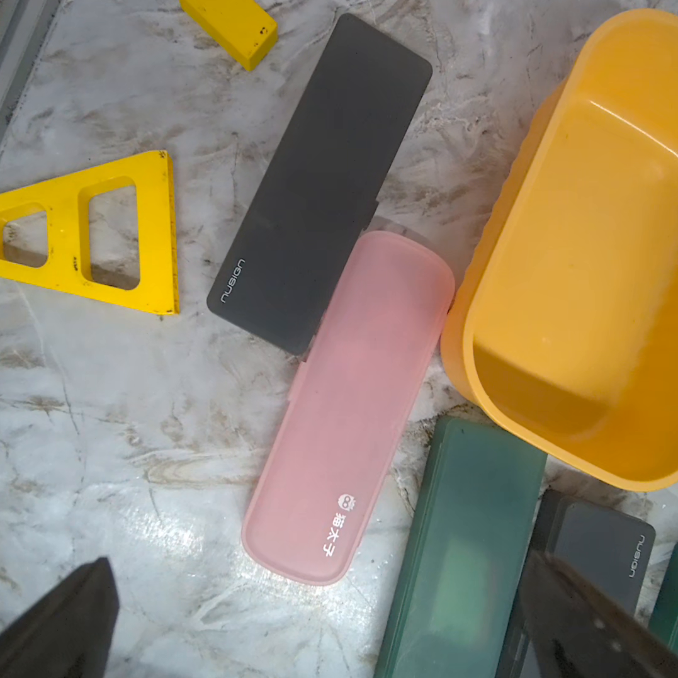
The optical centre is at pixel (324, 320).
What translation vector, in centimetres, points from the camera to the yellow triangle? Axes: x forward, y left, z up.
[25.5, 15.7, 8.0]
